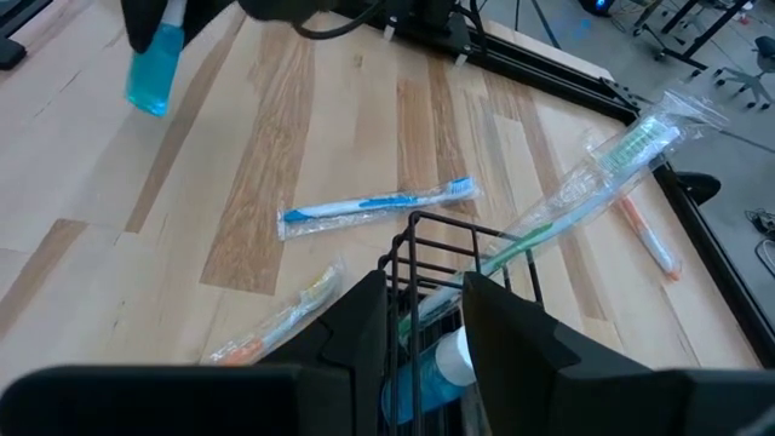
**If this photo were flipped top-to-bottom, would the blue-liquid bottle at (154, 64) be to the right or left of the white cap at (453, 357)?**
Left.

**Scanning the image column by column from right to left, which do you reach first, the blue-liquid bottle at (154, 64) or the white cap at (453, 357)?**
The white cap.

